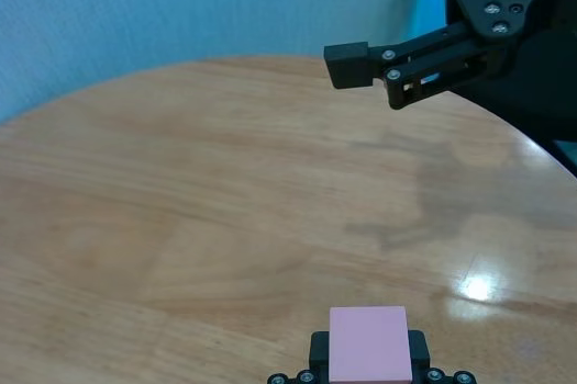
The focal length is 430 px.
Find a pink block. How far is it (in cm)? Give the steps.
Location: (369, 346)
Edges: (328, 357), (408, 355)
Apparent size = √((408 - 328)² + (357 - 355)²) = 80 px
Real size ≈ 2.9 cm
Distance from the camera = focal length × real size / apparent size = 430 × 2.9 / 80 = 15.6 cm
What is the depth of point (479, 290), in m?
0.28
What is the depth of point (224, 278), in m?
0.29
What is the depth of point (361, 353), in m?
0.16
